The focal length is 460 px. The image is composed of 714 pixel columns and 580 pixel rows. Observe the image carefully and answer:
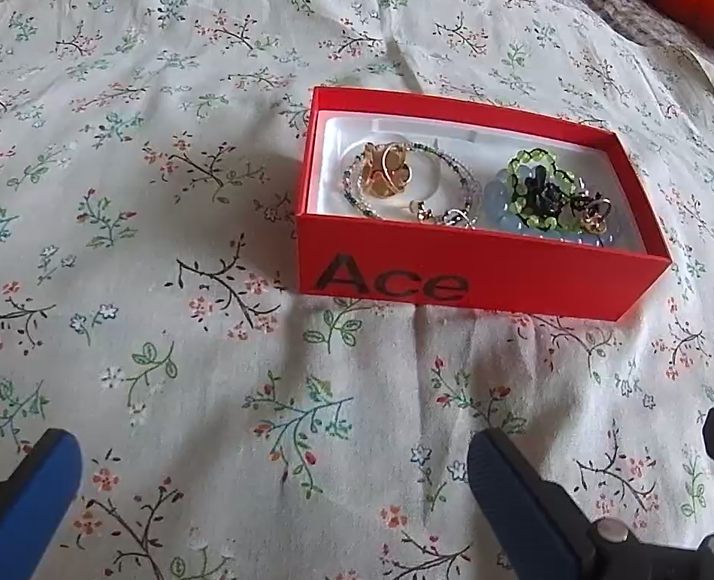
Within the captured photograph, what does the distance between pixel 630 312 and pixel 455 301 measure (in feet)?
0.366

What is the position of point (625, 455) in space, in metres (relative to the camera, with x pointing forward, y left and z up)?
(0.187, -0.134, -0.077)

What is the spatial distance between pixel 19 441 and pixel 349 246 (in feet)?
0.539

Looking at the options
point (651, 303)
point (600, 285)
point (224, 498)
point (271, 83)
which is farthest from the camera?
point (271, 83)

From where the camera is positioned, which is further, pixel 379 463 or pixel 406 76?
pixel 406 76

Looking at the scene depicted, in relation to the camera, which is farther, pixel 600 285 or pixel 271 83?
pixel 271 83

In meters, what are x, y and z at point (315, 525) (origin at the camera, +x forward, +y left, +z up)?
(0.159, 0.013, -0.089)

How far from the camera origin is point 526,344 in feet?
0.693

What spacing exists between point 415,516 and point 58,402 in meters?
0.158

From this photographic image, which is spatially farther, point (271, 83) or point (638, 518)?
point (271, 83)

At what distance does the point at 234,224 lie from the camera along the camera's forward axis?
0.227 metres

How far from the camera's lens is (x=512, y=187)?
211 mm

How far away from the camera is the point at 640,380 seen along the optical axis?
0.214m

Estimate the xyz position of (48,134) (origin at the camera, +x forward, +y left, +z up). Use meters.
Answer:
(0.252, 0.206, 0.111)

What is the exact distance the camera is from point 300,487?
6.59 inches

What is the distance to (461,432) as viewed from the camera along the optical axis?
0.192 meters

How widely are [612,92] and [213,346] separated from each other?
1.512 feet

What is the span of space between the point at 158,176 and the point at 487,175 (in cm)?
18.1

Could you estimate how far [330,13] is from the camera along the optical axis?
36.8cm

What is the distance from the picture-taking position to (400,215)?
0.206 meters

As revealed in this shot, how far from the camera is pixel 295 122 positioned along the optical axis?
276mm

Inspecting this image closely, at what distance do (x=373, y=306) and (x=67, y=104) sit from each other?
0.270 metres

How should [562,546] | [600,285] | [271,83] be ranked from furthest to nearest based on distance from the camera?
[271,83] > [600,285] > [562,546]
